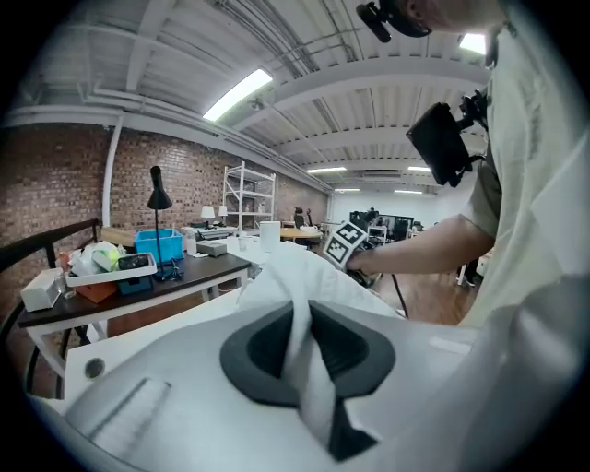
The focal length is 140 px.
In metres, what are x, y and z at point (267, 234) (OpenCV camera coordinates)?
(-0.235, 0.019, 1.029)

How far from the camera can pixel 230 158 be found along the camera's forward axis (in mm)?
2766

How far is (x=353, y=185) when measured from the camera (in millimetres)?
5194

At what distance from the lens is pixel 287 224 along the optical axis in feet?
14.210

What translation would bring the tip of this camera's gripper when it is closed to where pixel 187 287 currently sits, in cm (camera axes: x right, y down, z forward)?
(-50.5, 19.3, 39.0)

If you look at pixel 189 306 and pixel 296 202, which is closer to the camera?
pixel 189 306

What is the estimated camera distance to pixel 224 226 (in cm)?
237.6

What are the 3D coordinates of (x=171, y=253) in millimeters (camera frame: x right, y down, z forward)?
(-781, 129, 676)

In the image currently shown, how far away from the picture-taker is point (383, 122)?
204.0 centimetres

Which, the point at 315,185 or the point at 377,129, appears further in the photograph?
the point at 315,185

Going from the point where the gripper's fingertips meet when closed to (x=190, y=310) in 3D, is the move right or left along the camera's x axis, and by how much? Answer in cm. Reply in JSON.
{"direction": "left", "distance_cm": 34.9}

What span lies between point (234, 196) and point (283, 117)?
1965 mm

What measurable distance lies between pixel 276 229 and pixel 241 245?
0.977ft

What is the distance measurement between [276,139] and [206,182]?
2.058 metres

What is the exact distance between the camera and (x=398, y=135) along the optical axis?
6.859 ft

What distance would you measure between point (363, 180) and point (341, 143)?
263.8 cm

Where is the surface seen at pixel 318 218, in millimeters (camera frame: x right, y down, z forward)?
(884, -604, 6316)

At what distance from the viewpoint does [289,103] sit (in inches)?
61.34

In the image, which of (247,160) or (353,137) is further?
(247,160)

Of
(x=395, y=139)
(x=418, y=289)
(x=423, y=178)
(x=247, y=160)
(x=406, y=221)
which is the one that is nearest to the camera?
(x=418, y=289)

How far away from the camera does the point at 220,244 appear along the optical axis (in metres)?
0.909

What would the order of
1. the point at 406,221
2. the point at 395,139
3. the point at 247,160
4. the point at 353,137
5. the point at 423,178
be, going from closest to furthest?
the point at 395,139, the point at 353,137, the point at 247,160, the point at 423,178, the point at 406,221

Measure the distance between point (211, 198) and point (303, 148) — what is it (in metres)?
2.469

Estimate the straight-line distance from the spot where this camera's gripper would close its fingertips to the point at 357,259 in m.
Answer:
0.239

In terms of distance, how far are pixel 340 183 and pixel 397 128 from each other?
3.329m

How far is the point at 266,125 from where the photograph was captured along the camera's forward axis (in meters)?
2.559

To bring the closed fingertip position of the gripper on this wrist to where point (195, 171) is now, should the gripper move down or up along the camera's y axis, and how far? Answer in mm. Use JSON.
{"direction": "up", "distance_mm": 1200}
